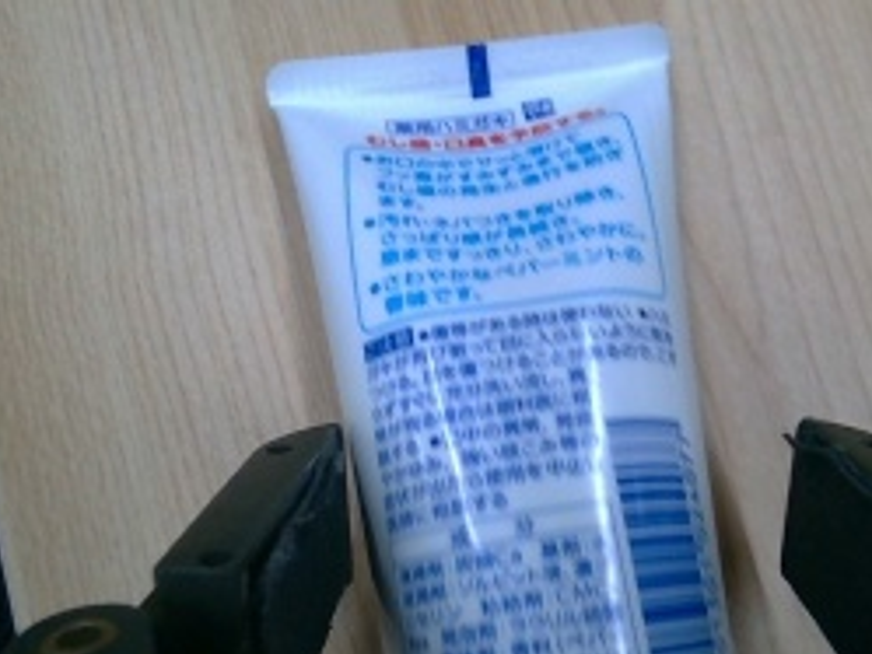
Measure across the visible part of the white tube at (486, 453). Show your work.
True span ≈ 4.3 cm
Endpoints: (358, 469), (702, 428)
Apparent span = sqrt((702 - 358)^2 + (469 - 428)^2) = 346 px
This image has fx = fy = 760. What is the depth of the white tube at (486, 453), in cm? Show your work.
Depth = focal length * true span / apparent span = 760 * 4.3 / 346 = 9.4 cm
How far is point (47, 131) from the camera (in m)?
0.127
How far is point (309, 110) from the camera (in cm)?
10.8
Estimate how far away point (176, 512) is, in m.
0.118
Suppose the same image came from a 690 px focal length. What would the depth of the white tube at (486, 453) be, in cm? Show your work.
Depth = focal length * true span / apparent span = 690 * 4.3 / 346 = 8.6 cm
